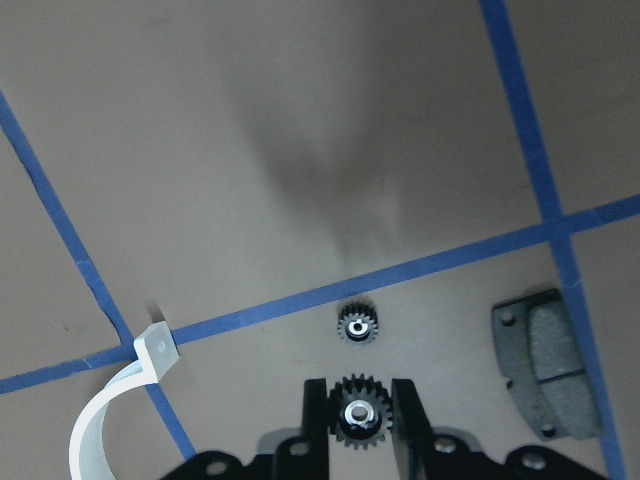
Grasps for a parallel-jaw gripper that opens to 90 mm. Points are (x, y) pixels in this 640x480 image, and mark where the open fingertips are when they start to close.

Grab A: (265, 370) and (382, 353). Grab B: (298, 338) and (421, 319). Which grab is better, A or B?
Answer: B

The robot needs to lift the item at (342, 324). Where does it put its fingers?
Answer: [[317, 320], [399, 323]]

